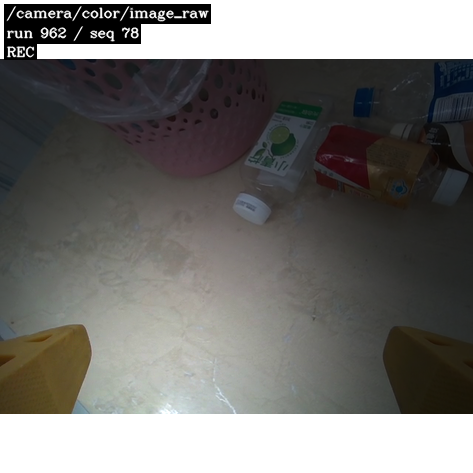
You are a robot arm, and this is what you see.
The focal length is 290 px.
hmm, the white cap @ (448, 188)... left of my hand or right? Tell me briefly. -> Easy: right.
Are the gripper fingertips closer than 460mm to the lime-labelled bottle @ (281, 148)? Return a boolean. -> True
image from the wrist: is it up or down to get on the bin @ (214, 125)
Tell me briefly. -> Up, in the camera frame.
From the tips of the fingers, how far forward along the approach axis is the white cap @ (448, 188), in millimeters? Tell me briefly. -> The white cap @ (448, 188): 166mm.
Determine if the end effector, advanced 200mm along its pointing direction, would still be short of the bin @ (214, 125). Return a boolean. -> True
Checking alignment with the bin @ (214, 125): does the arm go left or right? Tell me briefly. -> Left, I think.
